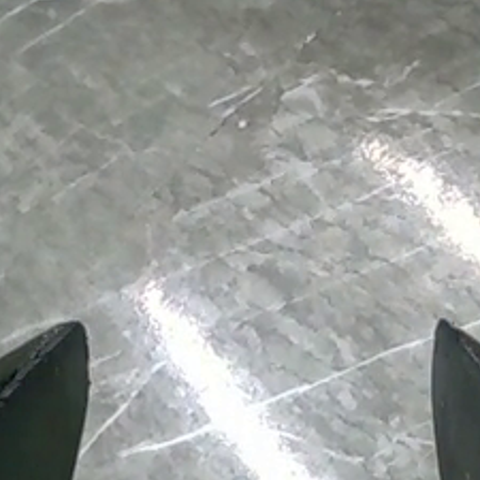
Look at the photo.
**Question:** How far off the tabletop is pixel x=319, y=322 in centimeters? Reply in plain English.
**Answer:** Relative to the tabletop, the height of pixel x=319, y=322 is 0.0 cm.

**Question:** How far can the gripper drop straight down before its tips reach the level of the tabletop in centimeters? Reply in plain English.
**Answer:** To bring its tips level with the tabletop, the hand must descend 22.3 cm.

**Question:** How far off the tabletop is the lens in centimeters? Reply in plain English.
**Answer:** The camera is 35.9 cm above the tabletop.

